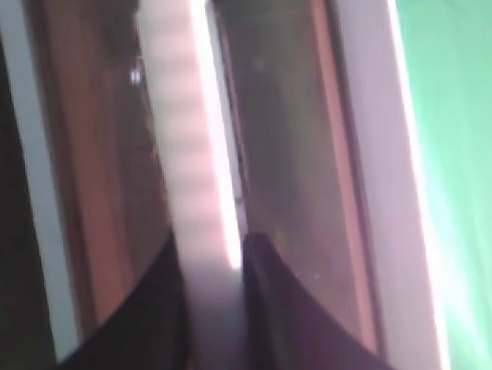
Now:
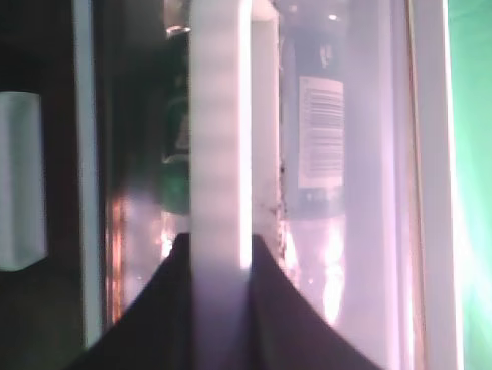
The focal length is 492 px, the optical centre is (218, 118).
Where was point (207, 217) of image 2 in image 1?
moved
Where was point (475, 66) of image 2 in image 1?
[419, 8]
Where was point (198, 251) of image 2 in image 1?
moved
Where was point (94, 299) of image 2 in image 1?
out of view
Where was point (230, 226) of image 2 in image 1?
moved
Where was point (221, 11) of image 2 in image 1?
moved
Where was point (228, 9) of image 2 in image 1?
moved
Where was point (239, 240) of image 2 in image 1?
moved
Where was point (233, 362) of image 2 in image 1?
on the gripper
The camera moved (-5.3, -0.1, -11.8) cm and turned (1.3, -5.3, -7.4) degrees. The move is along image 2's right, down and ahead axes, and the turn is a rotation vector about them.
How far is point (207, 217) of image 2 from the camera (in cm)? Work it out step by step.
In image 1: it moved, so can't triangulate
Depth ≈ 9.3 cm
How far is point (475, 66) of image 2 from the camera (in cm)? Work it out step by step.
In image 1: (419, 8)
Lens distortion: small
Corrected for the turn = (419, 8) rotated by (-1.3, 5.3, 7.4) degrees = (486, 46)
Shift in y = 46 − 66 = -20 px
Pixels from centre = 46 − 118 = -72 px
Depth = (focal length × move down − pixels from centre × move ahead) / shift = (492 × (-0.1) − (-72) × (-11.8)) / (-20) = (-49.2 − 849.6) / (-20) = -898.8 / (-20) = 44.9 cm
